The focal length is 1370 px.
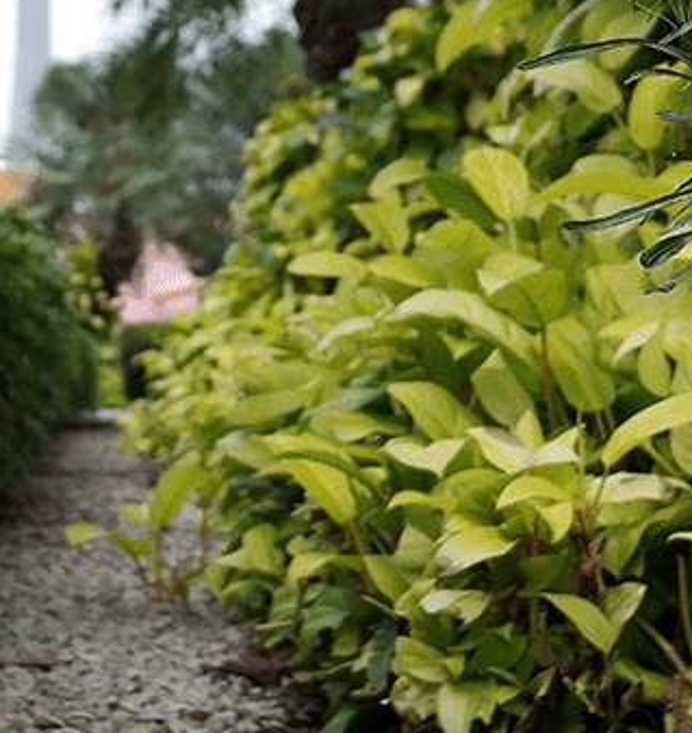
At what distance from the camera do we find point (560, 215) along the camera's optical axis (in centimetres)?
276

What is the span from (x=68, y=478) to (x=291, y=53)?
956cm

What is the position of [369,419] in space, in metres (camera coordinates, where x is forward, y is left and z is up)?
(2.78, -0.05, -0.10)

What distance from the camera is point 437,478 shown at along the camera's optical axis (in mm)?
2648

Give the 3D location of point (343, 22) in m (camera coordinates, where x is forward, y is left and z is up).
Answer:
(10.34, 0.02, 2.64)

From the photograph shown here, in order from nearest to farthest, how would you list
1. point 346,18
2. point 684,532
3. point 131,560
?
point 684,532, point 131,560, point 346,18

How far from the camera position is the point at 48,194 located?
2077 centimetres

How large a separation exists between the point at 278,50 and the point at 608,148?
37.6ft

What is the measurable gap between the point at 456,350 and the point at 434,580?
499 millimetres

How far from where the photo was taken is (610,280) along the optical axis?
8.43 feet

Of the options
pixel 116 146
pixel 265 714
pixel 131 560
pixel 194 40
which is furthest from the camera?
pixel 116 146

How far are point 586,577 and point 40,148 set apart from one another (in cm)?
2174

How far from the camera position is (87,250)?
12513 mm

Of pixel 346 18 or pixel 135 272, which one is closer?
pixel 346 18

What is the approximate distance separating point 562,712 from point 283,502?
1.11 metres

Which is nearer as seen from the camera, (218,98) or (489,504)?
(489,504)

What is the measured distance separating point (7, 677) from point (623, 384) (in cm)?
159

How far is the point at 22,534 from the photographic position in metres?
5.46

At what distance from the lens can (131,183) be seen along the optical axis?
1957 cm

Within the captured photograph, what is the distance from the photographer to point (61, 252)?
14070 mm

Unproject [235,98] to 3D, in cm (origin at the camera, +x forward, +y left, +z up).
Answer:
(1529, 124, 302)

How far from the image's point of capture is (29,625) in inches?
152
